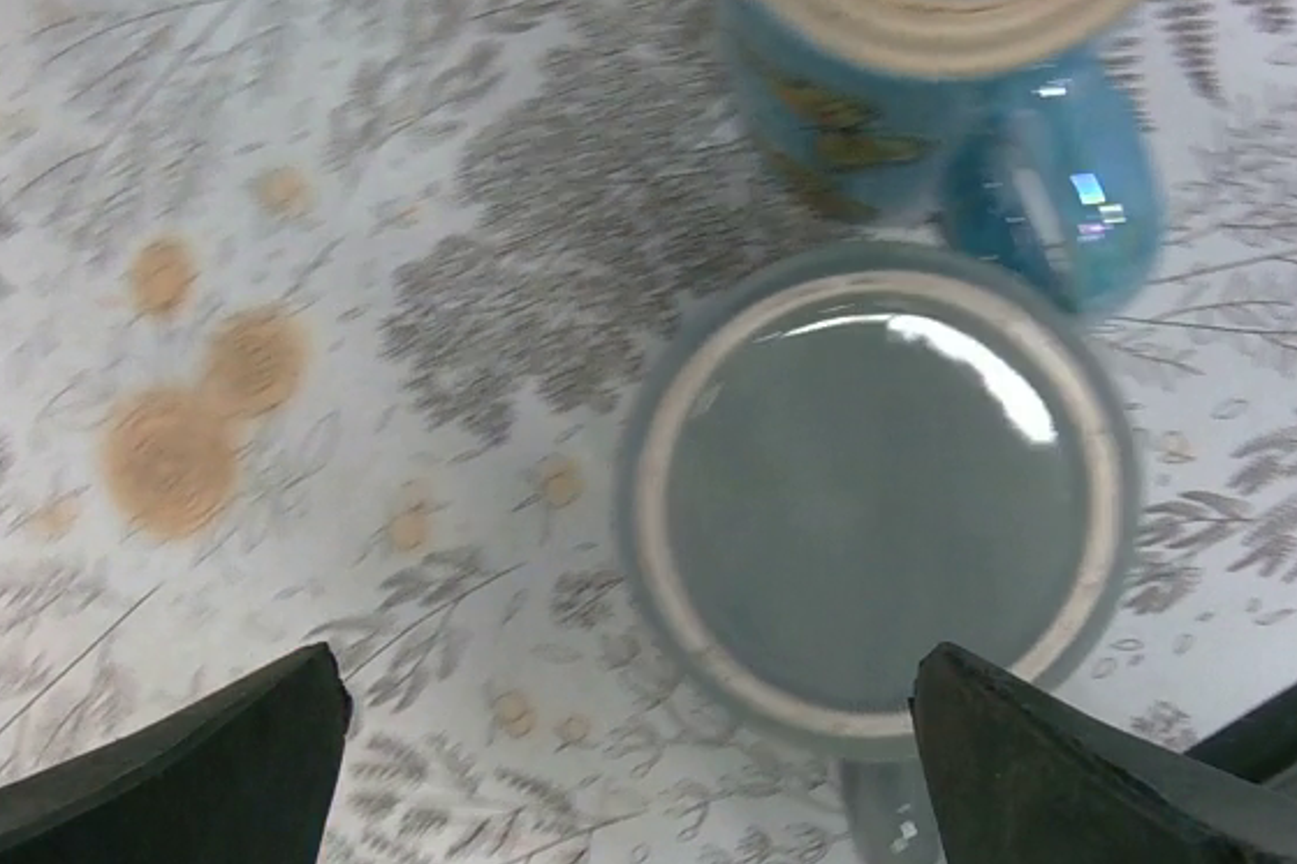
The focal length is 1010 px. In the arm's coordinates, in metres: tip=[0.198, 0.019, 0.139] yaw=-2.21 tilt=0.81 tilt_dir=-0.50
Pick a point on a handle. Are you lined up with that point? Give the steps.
Handle: pixel (1054, 140)
Spot straight below the gripper: (667, 617)
Offset right in the picture ≈ 0.069 m
Offset up in the picture ≈ 0.086 m
Picture right, in the arm's axes = (cos(yaw), sin(yaw)) = (cos(-2.21), sin(-2.21)) = (-0.597, -0.803)
Picture up, in the arm's axes = (-sin(yaw), cos(yaw)) = (0.803, -0.597)
Move = offset right × picture right + offset up × picture up = 0.069 × (-0.597, -0.803) + 0.086 × (0.803, -0.597) = (0.028, -0.107) m
New position = tip + move = (0.198, 0.019) + (0.028, -0.107) = (0.226, -0.088) m
Distance to move = √(0.028² + (-0.107)²) = 0.111 m
Lined up (within 0.02 m)? 0.111 ≥ 0.02, so no
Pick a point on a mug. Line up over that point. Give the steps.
Mug: pixel (932, 105)
Spot straight below the gripper: (667, 617)
Offset right in the picture ≈ 0.048 m
Offset up in the picture ≈ 0.092 m
Picture right, in the arm's axes = (cos(yaw), sin(yaw)) = (cos(-2.21), sin(-2.21)) = (-0.597, -0.803)
Picture up, in the arm's axes = (-sin(yaw), cos(yaw)) = (0.803, -0.597)
Move = offset right × picture right + offset up × picture up = 0.048 × (-0.597, -0.803) + 0.092 × (0.803, -0.597) = (0.045, -0.093) m
New position = tip + move = (0.198, 0.019) + (0.045, -0.093) = (0.243, -0.074) m
Distance to move = √(0.045² + (-0.093)²) = 0.103 m
Lined up before moving (within 0.02 m)? 0.103 ≥ 0.02, so no
